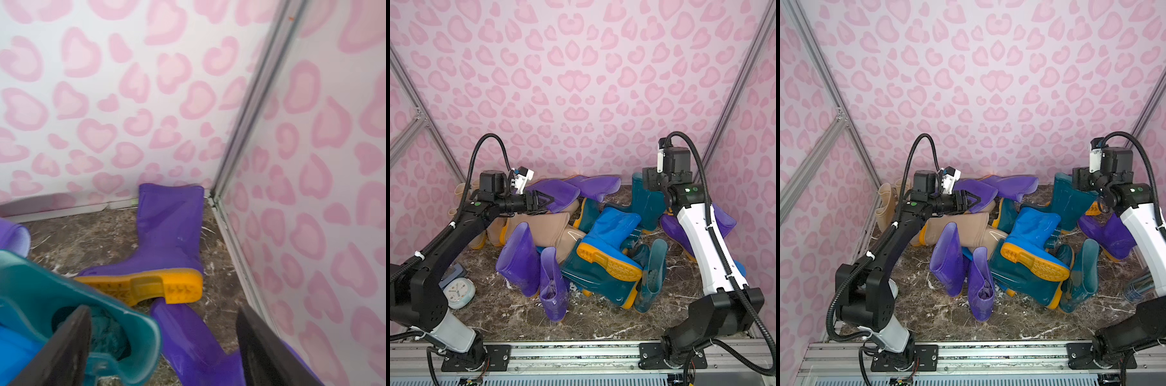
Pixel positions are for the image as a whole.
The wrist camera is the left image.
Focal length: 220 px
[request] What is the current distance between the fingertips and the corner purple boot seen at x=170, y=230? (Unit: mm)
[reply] 362 mm.
